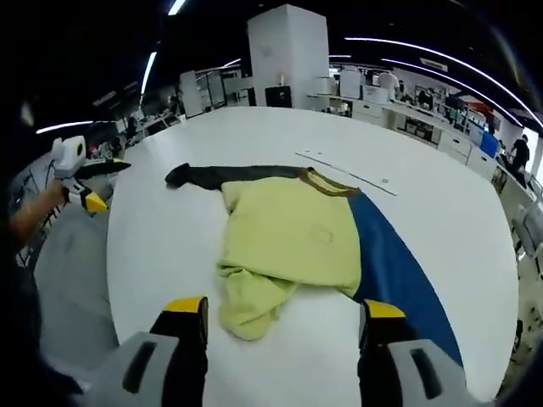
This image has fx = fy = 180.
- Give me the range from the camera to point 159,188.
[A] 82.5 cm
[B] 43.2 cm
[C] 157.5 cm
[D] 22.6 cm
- [B]
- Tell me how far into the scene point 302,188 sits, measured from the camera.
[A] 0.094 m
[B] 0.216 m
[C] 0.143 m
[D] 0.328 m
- [D]
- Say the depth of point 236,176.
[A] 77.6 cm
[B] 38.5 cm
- [B]
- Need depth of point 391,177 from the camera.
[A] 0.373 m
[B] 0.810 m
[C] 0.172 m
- [A]
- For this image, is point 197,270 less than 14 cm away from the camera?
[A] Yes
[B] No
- [B]
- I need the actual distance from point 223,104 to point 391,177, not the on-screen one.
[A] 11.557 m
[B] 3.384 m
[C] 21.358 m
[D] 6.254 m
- [D]
